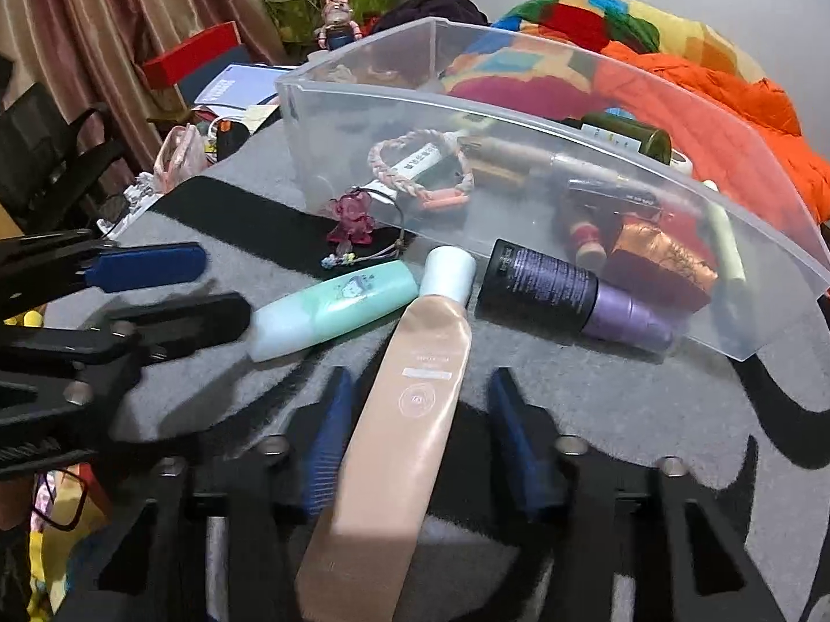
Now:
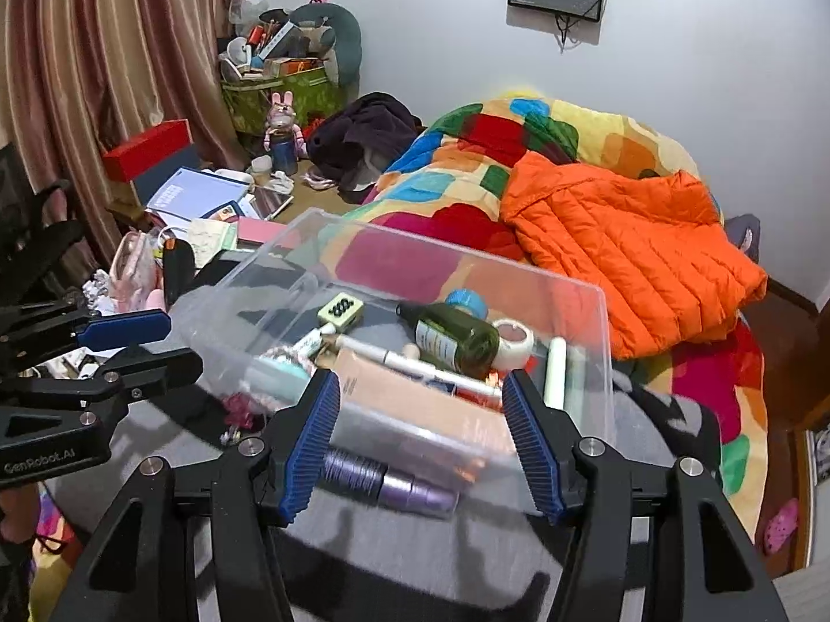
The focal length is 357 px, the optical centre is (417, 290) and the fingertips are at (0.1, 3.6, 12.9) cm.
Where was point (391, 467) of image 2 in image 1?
[600, 278]
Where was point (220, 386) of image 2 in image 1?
[324, 191]
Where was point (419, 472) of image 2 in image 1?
[634, 289]
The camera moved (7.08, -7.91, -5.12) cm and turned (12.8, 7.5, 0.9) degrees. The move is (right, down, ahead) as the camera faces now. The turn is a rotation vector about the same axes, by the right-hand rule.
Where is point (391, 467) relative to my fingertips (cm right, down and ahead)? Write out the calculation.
Same point in image 1: (600, 278)
Lens distortion: too large to triangulate
Depth: about 19.0 cm
Right of the camera: about -1.5 cm
Down from the camera: about 10.3 cm
From the fingertips = (right, down, depth) - fingertips = (-1.5, 10.3, 19.0) - (0.1, 3.6, 12.9) = (-1.6, 6.7, 6.1) cm
Between the fingers? no
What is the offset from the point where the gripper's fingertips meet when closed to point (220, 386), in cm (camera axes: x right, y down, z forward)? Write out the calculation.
Same point in image 1: (324, 191)
Lens distortion: too large to triangulate
Depth: about 21.8 cm
Right of the camera: about -13.9 cm
Down from the camera: about 6.8 cm
From the fingertips = (right, down, depth) - fingertips = (-13.9, 6.8, 21.8) - (0.1, 3.6, 12.9) = (-14.0, 3.2, 8.9) cm
Between the fingers? no
